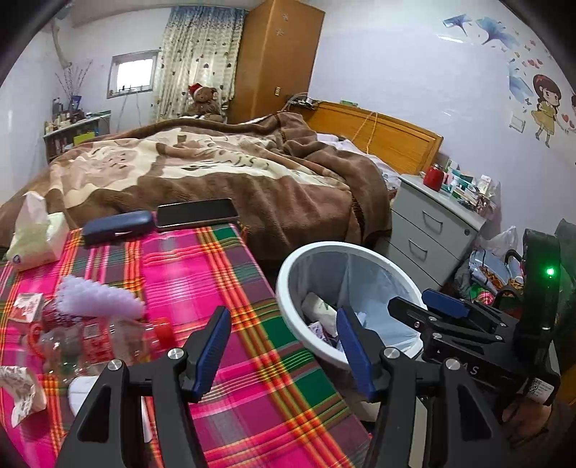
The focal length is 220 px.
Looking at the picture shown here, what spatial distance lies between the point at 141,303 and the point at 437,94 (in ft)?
5.03

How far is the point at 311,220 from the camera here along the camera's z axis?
0.71m

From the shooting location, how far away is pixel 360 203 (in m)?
0.77

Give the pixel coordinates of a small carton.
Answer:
(27, 306)

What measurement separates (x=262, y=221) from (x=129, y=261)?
0.41 metres

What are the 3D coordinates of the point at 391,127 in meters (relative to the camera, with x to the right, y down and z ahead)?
(0.640, -0.757, 1.071)

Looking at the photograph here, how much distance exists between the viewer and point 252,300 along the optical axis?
267 mm

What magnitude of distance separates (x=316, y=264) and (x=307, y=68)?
215.1 centimetres

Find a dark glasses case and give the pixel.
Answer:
(117, 227)

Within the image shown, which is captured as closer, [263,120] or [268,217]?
[268,217]

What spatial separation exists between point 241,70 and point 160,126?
1.27 m

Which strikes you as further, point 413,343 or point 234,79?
point 234,79

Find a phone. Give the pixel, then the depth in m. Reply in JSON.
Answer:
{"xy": [196, 212], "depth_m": 0.384}

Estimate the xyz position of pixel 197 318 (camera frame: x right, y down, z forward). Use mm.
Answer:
(-100, 75, 230)

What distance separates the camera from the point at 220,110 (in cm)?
206.3

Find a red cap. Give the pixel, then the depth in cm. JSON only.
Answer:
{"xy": [162, 333], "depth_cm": 17.0}

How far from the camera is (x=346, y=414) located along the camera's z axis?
0.556ft

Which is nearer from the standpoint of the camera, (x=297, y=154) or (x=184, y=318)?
(x=184, y=318)

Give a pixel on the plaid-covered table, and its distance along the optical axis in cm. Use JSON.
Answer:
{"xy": [202, 274], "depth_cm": 28.2}

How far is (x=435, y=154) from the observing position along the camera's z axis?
892 millimetres

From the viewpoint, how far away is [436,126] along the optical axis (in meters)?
0.89

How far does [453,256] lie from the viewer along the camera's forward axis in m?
0.66

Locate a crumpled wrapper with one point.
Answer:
(22, 392)
